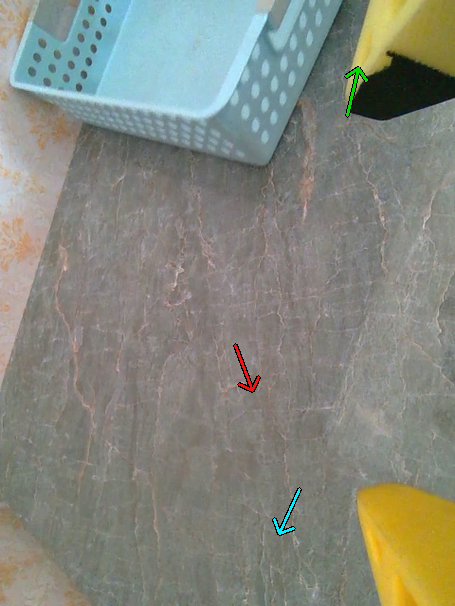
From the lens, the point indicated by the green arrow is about 8.0cm away.
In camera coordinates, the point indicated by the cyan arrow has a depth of 24.2cm.
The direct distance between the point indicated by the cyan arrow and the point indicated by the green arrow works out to 25.7cm.
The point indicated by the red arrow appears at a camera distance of 26.8cm.
